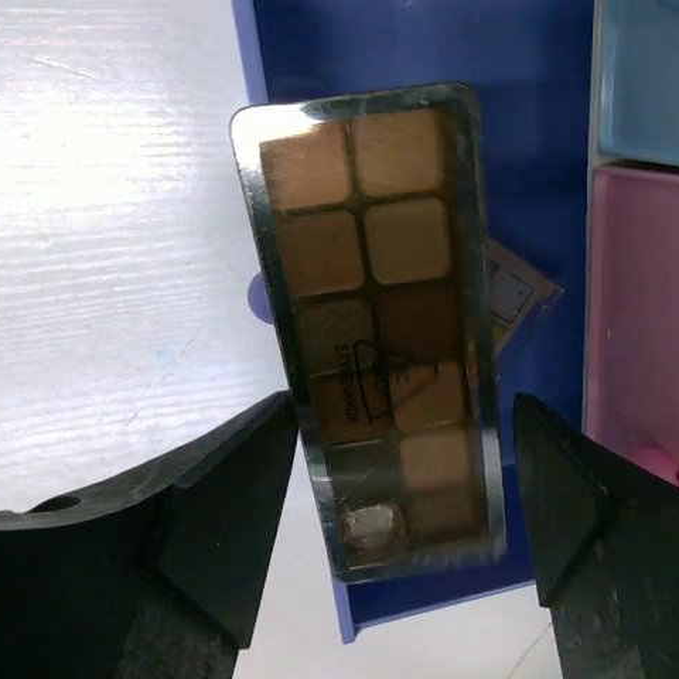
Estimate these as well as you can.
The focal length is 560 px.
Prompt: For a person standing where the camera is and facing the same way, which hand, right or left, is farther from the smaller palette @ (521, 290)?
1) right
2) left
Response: 2)

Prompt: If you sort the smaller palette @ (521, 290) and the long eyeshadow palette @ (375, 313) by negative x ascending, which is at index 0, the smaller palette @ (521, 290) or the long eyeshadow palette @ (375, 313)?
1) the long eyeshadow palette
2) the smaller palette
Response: 2)

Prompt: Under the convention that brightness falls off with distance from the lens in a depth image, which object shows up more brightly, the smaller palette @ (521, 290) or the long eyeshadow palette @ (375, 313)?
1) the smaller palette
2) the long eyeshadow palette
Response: 2)

